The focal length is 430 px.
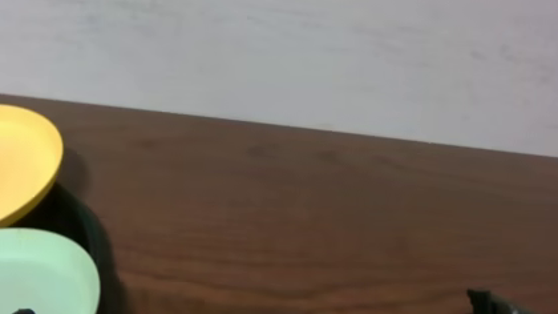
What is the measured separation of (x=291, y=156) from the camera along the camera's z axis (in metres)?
0.539

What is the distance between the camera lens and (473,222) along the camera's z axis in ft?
1.517

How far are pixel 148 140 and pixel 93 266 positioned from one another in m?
0.268

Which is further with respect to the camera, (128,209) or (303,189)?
(303,189)

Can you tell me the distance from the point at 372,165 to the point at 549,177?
245 millimetres

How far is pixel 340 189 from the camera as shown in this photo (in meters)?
0.485

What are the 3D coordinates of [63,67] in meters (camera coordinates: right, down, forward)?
(-0.301, -0.125, 0.582)

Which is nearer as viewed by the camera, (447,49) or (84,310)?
(84,310)

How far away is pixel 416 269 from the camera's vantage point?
0.380 m

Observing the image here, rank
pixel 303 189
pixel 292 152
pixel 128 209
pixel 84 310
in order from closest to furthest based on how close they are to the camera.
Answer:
pixel 84 310 → pixel 128 209 → pixel 303 189 → pixel 292 152

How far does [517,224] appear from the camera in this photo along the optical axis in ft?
1.552

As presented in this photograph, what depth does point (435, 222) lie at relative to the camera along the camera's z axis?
45.1cm

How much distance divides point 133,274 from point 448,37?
19.00 inches

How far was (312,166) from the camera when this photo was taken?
0.522m

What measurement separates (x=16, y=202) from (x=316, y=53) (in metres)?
0.402

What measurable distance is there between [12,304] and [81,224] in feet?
0.286

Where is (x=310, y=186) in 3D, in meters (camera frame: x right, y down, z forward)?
(0.033, 0.034, 0.481)

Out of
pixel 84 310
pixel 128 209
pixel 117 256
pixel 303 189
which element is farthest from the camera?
pixel 303 189

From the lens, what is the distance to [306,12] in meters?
0.559

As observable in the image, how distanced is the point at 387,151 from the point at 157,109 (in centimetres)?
32.6

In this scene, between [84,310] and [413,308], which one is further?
[413,308]

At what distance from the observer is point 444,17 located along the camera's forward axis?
1.861 ft

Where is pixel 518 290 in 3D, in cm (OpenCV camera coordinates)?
(20.2, 11.4, 37.6)
